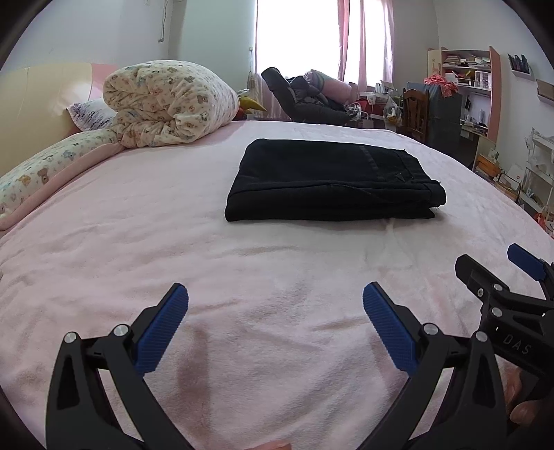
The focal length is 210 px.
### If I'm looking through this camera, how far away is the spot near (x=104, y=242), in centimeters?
19 centimeters

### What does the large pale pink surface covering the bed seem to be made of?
It seems to be made of soft fabric.

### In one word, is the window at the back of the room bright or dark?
Bright

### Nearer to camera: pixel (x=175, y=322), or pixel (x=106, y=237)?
pixel (x=175, y=322)

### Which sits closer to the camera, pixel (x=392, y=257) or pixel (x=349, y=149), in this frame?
pixel (x=392, y=257)

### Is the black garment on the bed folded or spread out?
The black garment is folded into a compact shape.

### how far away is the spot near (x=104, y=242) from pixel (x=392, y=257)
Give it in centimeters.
32 centimeters

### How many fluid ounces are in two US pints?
32 fluid ounces

